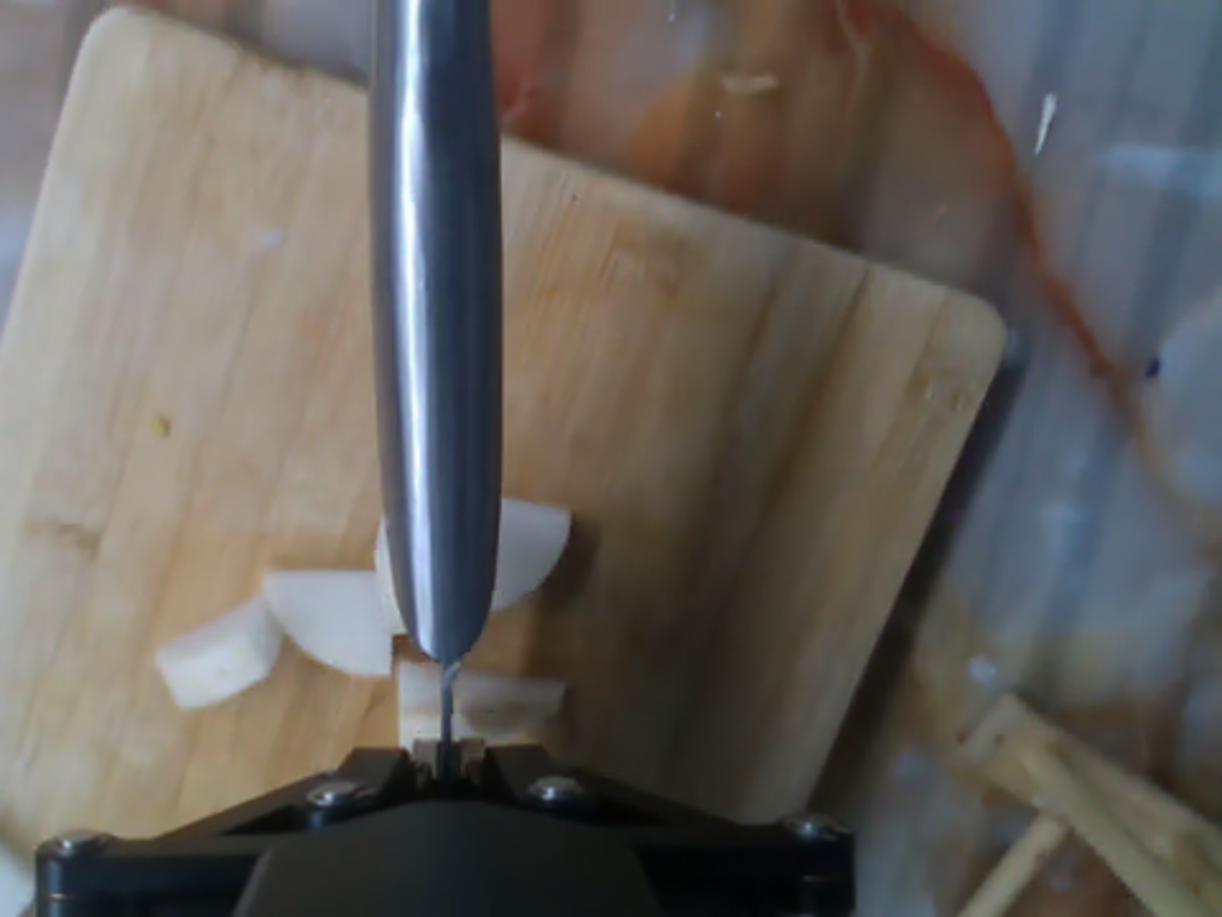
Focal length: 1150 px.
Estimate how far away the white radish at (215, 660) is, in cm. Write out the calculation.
True span ≈ 3.1 cm
Edge pixels: (169, 685), (278, 628)
Apparent span = sqrt((278 - 169)^2 + (685 - 628)^2) = 123 px
Distance = focal length * true span / apparent span = 1150 * 3.1 / 123 = 29.0 cm
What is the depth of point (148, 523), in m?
0.297
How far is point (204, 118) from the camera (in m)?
0.278
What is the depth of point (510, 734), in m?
0.299
